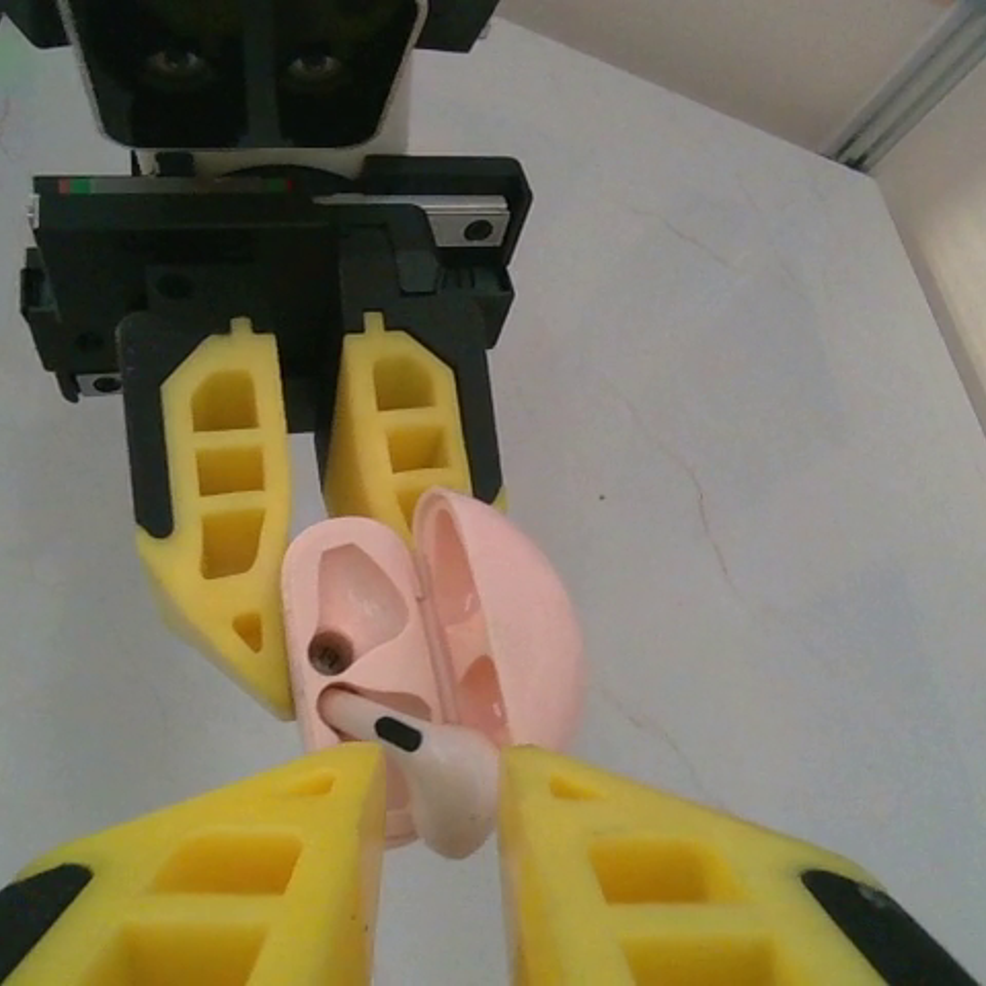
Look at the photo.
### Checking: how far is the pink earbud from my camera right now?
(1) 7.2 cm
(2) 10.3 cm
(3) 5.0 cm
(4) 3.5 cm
2

